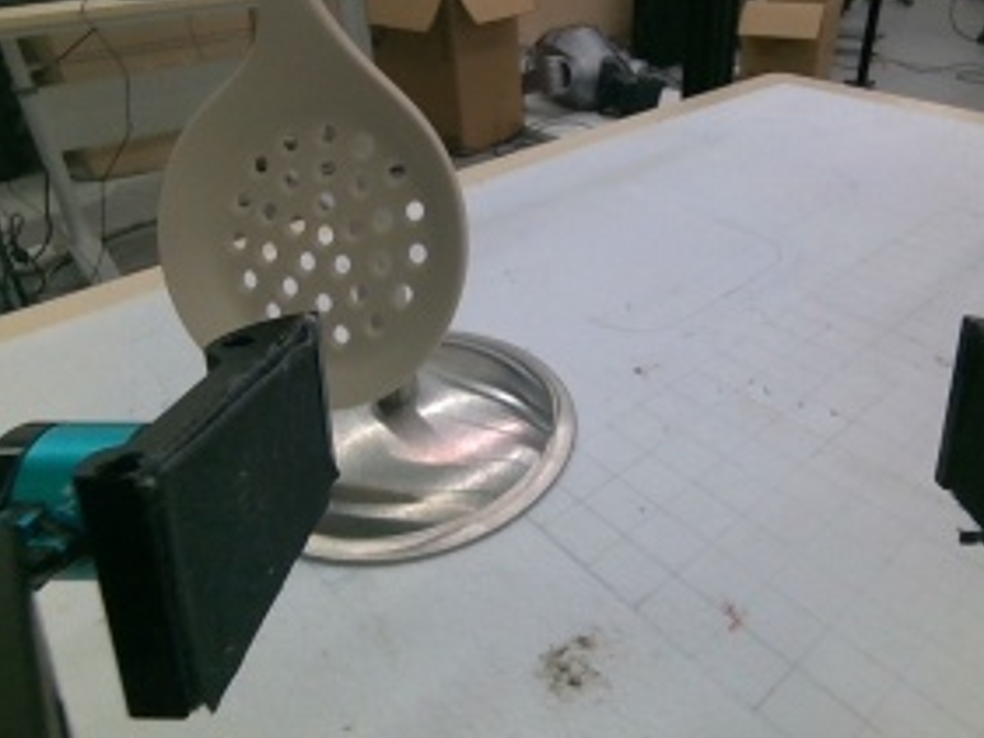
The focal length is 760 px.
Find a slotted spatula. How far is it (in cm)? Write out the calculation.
Position in the image: (309, 204)
Edge pixels: (192, 125), (457, 189)
Span in pixels = √((457 - 192)² + (189 - 125)²) = 273 px
Physical span ≈ 7.9 cm
Depth = focal length × physical span / span in pixels = 760 × 7.9 / 273 = 22.0 cm
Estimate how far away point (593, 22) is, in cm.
325.1
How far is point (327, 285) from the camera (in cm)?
23.0
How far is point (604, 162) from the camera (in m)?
0.597
